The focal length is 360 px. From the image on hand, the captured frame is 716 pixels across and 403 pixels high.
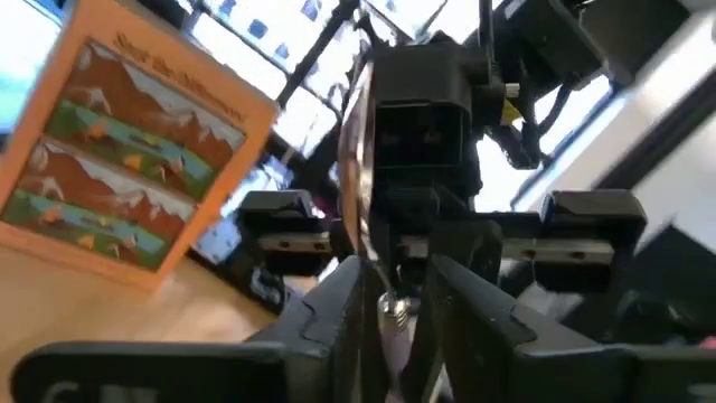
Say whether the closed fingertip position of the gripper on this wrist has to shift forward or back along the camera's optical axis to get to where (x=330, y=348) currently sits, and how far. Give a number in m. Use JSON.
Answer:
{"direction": "back", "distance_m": 0.052}

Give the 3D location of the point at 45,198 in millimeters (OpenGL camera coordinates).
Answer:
(-349, 7, -395)

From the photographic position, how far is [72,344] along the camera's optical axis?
0.119 feet

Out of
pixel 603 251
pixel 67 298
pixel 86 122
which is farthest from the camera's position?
pixel 67 298

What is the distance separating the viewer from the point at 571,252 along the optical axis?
165mm

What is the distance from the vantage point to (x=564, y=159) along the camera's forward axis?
10.655 ft

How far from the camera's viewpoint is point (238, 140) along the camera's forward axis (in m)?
0.420

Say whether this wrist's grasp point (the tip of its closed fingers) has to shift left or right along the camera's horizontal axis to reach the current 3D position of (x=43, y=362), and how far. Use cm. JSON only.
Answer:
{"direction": "left", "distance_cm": 4.2}

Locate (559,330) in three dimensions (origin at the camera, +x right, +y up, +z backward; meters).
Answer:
(0.035, -0.022, -0.062)

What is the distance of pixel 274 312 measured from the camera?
611mm

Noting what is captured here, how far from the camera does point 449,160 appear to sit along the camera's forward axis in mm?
174

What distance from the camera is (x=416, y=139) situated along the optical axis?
16.4 cm

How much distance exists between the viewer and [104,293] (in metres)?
0.442

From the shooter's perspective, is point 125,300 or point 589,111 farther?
point 589,111

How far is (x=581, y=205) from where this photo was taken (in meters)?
0.154

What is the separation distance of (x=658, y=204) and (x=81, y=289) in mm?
4093

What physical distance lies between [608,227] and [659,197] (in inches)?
157.82

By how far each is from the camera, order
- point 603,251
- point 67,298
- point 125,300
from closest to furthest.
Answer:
point 603,251 → point 67,298 → point 125,300

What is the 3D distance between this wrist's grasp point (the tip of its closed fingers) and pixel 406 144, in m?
0.076

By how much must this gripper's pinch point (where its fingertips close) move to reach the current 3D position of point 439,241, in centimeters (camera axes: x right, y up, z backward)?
(2.3, 0.4, -4.4)

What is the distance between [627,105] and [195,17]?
12.212 feet

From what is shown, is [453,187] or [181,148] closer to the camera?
[453,187]

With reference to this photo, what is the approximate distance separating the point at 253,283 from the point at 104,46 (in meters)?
0.394

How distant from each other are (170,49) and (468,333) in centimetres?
39.6

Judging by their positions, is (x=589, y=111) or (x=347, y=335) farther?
(x=589, y=111)

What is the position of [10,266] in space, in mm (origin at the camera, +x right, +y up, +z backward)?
(-387, -68, -396)

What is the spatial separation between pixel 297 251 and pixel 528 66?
6.39 inches
